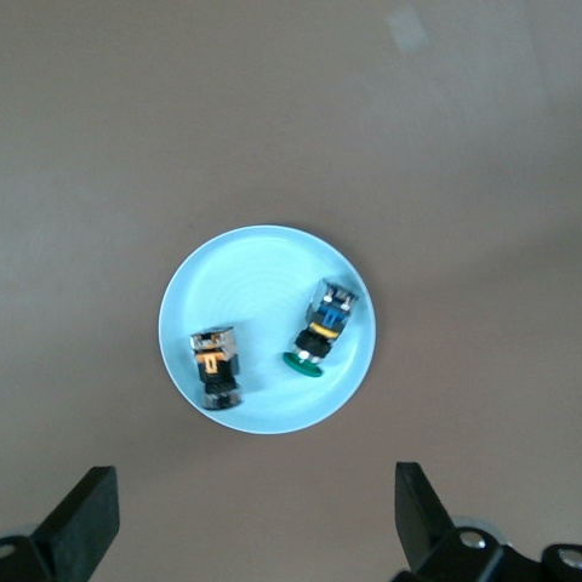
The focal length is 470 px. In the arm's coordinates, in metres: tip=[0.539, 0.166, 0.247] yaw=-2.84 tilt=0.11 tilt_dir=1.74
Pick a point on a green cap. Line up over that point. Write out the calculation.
Green cap: pixel (323, 329)
Spot straight below the gripper: (281, 309)
Offset right in the image: about 0.034 m
Offset up in the image: about -0.008 m
Image right, in the arm's axes = (cos(yaw), sin(yaw)) = (cos(-2.84), sin(-2.84)) = (-0.955, -0.297)
Image up, in the arm's axes = (-sin(yaw), cos(yaw)) = (0.297, -0.955)
Move = offset right * image right + offset up * image up = 0.034 * (-0.955, -0.297) + (-0.008) * (0.297, -0.955) = (-0.035, -0.002) m
Target = tip + move = (0.539, 0.166) + (-0.035, -0.002) = (0.504, 0.164) m
Distance to move = sqrt((-0.035)^2 + (-0.002)^2) = 0.035 m
Lined up already (within 0.02 m)? 0.035 >= 0.02, so no
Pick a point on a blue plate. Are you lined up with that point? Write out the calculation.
Blue plate: pixel (261, 285)
Spot straight below the gripper: (281, 309)
Offset right in the image: about -0.017 m
Offset up in the image: about 0.022 m
Image right, in the arm's axes = (cos(yaw), sin(yaw)) = (cos(-2.84), sin(-2.84)) = (-0.955, -0.297)
Image up, in the arm's axes = (-sin(yaw), cos(yaw)) = (0.297, -0.955)
Move = offset right * image right + offset up * image up = -0.017 * (-0.955, -0.297) + 0.022 * (0.297, -0.955) = (0.023, -0.016) m
Target = tip + move = (0.539, 0.166) + (0.023, -0.016) = (0.562, 0.150) m
Distance to move = sqrt(0.023^2 + (-0.016)^2) = 0.028 m
Lined up (within 0.02 m)? 0.028 >= 0.02, so no
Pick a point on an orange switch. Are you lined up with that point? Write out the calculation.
Orange switch: pixel (214, 367)
Spot straight below the gripper: (281, 309)
Offset right in the image: about -0.055 m
Offset up in the image: about -0.039 m
Image right, in the arm's axes = (cos(yaw), sin(yaw)) = (cos(-2.84), sin(-2.84)) = (-0.955, -0.297)
Image up, in the arm's axes = (-sin(yaw), cos(yaw)) = (0.297, -0.955)
Move = offset right * image right + offset up * image up = -0.055 * (-0.955, -0.297) + (-0.039) * (0.297, -0.955) = (0.041, 0.054) m
Target = tip + move = (0.539, 0.166) + (0.041, 0.054) = (0.580, 0.220) m
Distance to move = sqrt(0.041^2 + 0.054^2) = 0.068 m
Lined up (within 0.02 m)? 0.068 >= 0.02, so no
